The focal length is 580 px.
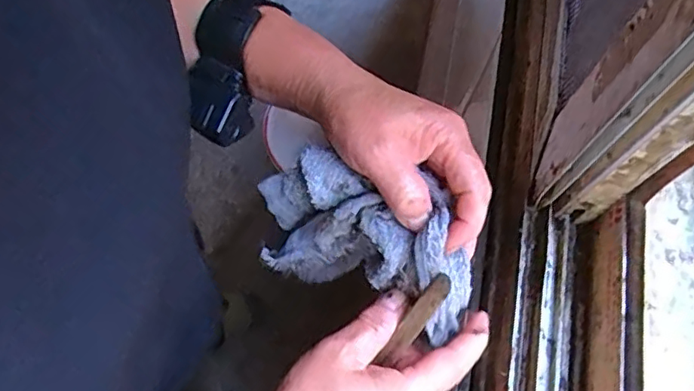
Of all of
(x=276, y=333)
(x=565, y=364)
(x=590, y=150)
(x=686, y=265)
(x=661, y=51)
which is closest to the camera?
(x=661, y=51)

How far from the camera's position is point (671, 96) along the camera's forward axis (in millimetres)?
273

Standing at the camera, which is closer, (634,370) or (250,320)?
(634,370)

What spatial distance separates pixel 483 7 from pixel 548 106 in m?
1.316

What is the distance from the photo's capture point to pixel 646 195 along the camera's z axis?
1.185 feet

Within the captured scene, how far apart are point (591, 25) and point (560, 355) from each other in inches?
8.84

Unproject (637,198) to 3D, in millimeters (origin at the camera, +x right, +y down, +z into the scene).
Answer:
(183, 2, 367)

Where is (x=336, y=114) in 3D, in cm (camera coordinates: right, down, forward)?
(-0.6, -4.6, 33.1)

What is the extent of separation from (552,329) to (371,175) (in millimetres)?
165

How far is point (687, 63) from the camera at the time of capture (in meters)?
0.254

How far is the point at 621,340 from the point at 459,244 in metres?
0.112

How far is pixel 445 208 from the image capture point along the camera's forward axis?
1.062 ft

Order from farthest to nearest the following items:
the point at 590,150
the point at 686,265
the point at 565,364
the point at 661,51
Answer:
the point at 686,265
the point at 565,364
the point at 590,150
the point at 661,51

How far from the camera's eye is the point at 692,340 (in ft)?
1.310

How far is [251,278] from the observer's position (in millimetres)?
1230

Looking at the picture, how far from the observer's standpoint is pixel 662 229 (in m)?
0.429

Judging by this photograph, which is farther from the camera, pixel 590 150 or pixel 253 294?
pixel 253 294

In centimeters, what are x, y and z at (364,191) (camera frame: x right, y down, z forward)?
(1.0, -0.2, 33.9)

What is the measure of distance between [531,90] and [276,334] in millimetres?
883

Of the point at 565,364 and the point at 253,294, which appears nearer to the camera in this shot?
the point at 565,364

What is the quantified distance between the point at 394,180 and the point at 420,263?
0.050 m

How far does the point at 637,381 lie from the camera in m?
0.326

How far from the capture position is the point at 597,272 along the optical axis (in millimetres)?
388
